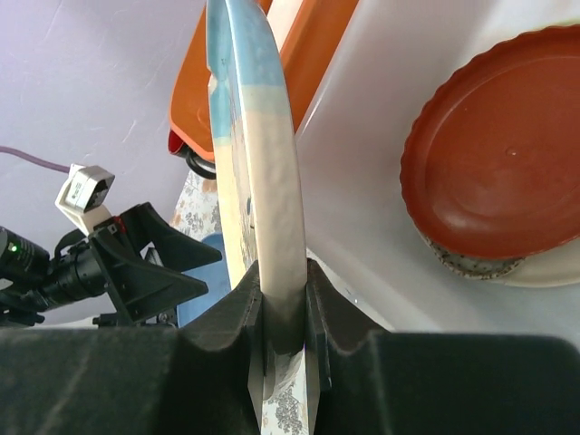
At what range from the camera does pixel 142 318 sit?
35.8 centimetres

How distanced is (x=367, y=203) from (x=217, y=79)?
195 millimetres

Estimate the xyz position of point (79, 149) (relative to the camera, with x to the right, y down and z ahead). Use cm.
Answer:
(-44.7, -15.1, 74.7)

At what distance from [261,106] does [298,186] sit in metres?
0.025

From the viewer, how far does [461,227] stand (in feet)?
0.908

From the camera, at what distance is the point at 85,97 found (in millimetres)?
714

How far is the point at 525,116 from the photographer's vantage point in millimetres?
264

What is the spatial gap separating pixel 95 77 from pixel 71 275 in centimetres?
50.6

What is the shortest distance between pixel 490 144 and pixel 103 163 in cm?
76.1

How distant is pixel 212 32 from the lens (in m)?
0.202

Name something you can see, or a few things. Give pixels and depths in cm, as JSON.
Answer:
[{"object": "red-brown plate", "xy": [494, 163], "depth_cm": 27.3}, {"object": "speckled plate", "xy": [471, 266], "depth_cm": 28.3}]

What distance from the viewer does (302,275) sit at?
4.19 inches

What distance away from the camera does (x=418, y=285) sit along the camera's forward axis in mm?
243

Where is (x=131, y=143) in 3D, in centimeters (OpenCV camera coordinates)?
(-35.4, -17.4, 79.1)

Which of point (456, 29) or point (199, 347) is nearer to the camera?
point (199, 347)

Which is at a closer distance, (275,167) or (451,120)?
(275,167)

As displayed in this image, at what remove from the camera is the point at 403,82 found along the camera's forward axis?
32.4cm

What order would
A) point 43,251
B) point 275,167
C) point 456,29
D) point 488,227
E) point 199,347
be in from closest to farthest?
1. point 199,347
2. point 275,167
3. point 488,227
4. point 456,29
5. point 43,251
